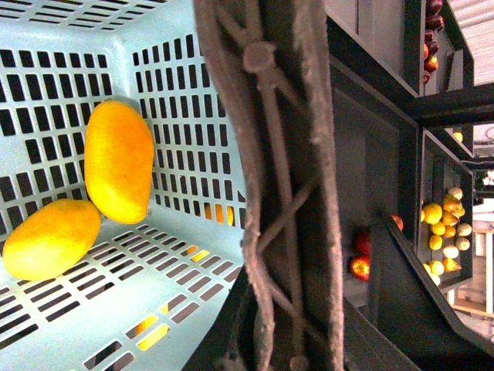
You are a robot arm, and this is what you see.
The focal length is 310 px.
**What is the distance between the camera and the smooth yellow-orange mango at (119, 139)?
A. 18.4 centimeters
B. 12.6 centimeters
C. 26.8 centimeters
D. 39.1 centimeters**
C. 26.8 centimeters

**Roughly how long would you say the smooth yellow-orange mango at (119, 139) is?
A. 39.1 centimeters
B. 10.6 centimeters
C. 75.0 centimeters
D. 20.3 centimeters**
B. 10.6 centimeters

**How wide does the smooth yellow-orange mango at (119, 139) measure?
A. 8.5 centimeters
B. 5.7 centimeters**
B. 5.7 centimeters

